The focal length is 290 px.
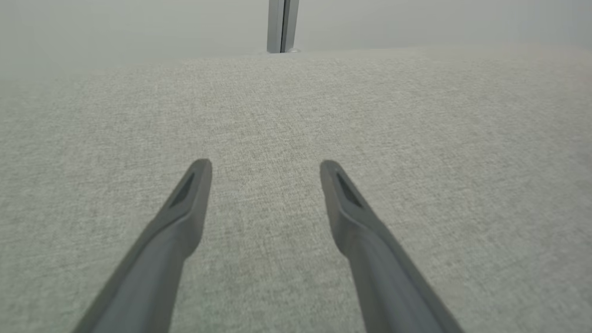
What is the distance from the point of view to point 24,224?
11.7 cm

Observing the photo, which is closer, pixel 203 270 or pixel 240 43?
pixel 203 270

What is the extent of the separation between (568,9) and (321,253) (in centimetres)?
104.2

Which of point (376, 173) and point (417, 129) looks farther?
point (417, 129)

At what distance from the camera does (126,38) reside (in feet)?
1.57

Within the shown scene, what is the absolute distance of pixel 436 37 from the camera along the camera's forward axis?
69.0cm

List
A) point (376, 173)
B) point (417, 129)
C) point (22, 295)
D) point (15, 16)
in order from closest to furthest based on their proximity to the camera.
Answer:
point (22, 295), point (376, 173), point (417, 129), point (15, 16)

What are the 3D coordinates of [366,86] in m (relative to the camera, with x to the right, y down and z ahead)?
(0.059, -0.066, 0.238)

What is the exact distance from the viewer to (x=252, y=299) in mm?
107

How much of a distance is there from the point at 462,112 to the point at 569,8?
87.5 centimetres

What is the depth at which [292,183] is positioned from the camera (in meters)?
0.15

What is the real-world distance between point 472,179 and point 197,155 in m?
0.15

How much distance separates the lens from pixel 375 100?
0.22 meters

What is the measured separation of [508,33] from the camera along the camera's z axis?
2.426 feet

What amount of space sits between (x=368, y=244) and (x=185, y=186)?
5.5 cm

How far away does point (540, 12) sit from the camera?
0.72 meters

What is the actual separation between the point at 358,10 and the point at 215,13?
0.976 ft

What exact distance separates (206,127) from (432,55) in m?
0.27

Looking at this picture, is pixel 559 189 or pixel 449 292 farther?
pixel 559 189

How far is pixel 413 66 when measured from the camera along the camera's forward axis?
0.28 metres

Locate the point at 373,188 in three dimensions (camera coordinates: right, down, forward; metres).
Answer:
(0.040, 0.011, 0.152)

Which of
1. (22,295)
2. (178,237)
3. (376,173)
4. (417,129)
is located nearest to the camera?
(178,237)

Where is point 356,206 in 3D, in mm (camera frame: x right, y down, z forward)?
(17, 11, 85)
